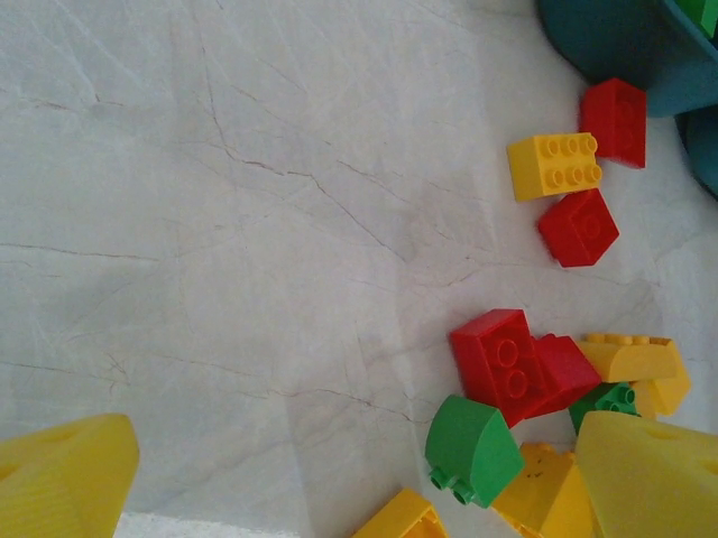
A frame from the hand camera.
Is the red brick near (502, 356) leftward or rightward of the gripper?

right

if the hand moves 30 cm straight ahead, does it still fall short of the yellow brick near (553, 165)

Nope

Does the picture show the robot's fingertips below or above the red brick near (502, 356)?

Below

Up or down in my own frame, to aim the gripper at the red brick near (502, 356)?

down

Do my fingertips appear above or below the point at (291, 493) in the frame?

Above

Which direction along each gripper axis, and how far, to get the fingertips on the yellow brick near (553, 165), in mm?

106 right, 21 up, 164 forward

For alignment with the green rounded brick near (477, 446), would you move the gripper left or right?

right

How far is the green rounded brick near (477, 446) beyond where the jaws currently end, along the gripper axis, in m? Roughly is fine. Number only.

0.06

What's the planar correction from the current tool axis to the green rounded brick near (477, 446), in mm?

51 right, 74 down

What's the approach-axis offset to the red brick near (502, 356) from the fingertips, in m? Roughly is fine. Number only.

0.10

